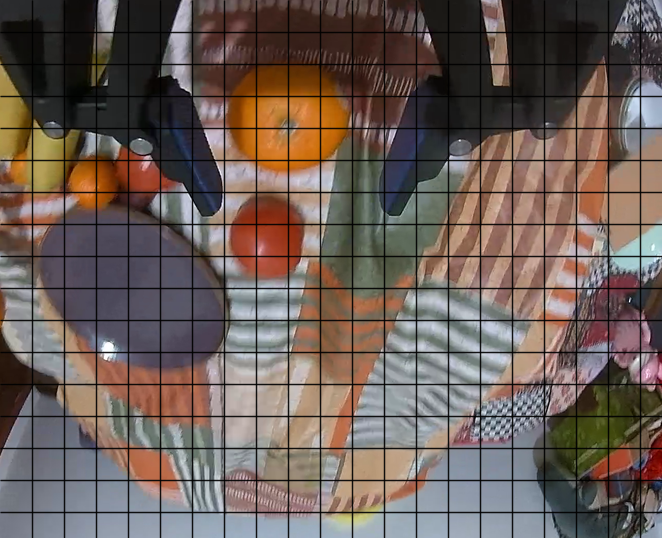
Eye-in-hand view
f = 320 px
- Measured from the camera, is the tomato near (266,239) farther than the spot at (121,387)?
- No.
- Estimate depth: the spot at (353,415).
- Approximately 14.5 inches.
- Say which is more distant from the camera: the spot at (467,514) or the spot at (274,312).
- The spot at (467,514).
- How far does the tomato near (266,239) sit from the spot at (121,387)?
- Approximately 13.5 inches.
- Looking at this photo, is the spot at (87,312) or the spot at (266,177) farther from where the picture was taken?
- The spot at (87,312).
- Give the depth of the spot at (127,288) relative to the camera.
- Approximately 9.6 inches.
